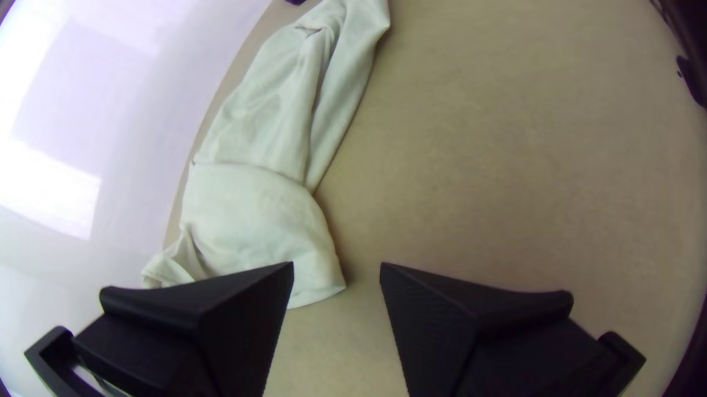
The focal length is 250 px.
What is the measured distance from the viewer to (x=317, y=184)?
191mm

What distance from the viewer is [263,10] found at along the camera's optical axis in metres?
0.57

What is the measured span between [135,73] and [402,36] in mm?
599

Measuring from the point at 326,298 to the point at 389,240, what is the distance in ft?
0.19

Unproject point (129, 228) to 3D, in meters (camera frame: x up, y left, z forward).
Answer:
(-0.058, 0.483, 0.448)

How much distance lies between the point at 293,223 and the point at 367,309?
72 mm

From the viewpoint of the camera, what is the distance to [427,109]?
154 millimetres

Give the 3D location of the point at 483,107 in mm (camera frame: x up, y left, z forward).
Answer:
(59, -91, 130)

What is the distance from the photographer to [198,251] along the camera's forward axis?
0.21 meters

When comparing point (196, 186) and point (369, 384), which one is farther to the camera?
point (196, 186)

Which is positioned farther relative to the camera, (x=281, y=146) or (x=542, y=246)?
(x=281, y=146)

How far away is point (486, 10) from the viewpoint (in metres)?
0.14

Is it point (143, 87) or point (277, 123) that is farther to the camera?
point (143, 87)

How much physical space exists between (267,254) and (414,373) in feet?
0.42

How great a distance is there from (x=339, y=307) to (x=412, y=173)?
9.6cm

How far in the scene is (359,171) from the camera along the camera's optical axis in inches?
6.87

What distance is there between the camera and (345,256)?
0.16m

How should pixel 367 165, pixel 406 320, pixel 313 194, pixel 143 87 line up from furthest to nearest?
pixel 143 87
pixel 313 194
pixel 367 165
pixel 406 320

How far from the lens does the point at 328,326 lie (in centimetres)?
15.3

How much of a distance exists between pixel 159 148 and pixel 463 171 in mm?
618

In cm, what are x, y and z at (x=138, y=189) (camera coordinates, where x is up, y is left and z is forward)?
(3.3, 45.8, 46.1)

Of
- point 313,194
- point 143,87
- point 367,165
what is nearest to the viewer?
point 367,165

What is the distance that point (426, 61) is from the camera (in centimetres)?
16.5
